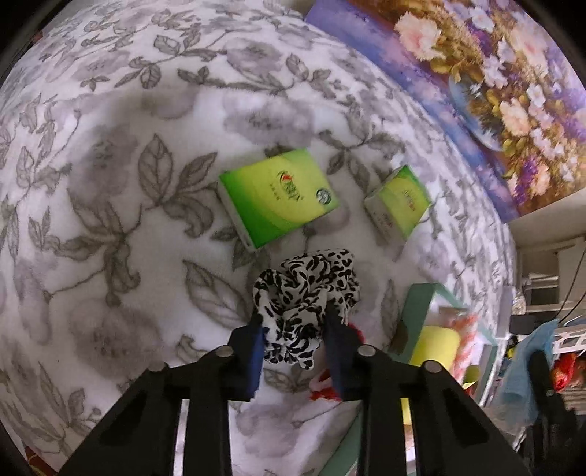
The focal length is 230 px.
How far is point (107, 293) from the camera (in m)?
0.10
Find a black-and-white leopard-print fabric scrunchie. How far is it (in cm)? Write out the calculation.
Position in the image: (305, 289)
Endpoints: (297, 255), (317, 349)
Size in the image = √((317 - 297)² + (349 - 255)²) = 96 px
True size ≈ 5.3 cm
Distance from the camera = focal length × true size / size in the image = 230 × 5.3 / 96 = 12.7 cm
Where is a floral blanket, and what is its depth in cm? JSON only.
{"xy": [109, 183], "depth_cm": 10.9}
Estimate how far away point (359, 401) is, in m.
0.16
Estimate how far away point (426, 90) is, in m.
0.24
